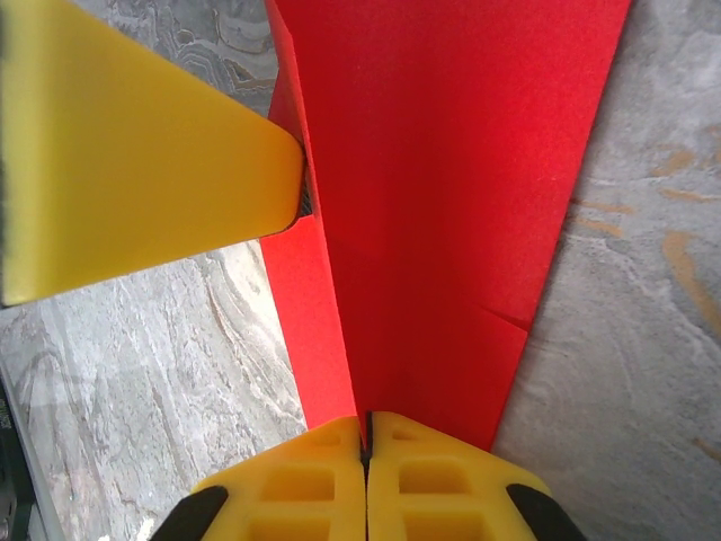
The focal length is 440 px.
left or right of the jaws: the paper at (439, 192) Going by the photo, right.
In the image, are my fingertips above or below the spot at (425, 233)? In the image, the fingertips are below the spot at (425, 233).
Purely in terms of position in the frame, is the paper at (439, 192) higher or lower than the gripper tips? The paper at (439, 192) is higher in the frame.
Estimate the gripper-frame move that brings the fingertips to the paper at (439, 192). The gripper should go 1.5 cm right, 4.8 cm up and 2.1 cm forward.
